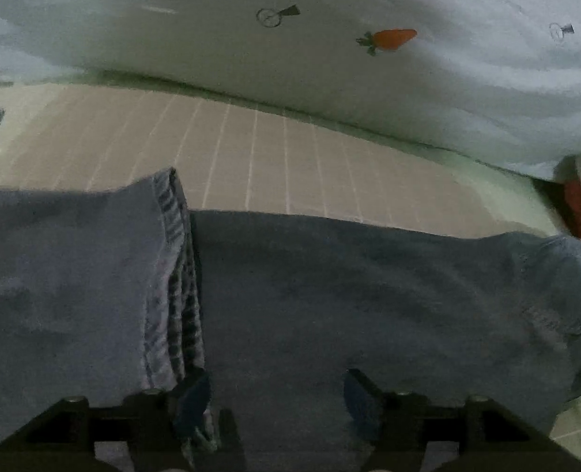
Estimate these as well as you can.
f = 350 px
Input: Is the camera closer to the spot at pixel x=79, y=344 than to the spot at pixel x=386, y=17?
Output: yes
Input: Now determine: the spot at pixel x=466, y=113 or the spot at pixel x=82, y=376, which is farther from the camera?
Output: spot at pixel x=466, y=113
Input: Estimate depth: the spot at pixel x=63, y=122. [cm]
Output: 35.6
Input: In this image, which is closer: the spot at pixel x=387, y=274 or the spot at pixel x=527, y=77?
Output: spot at pixel x=387, y=274
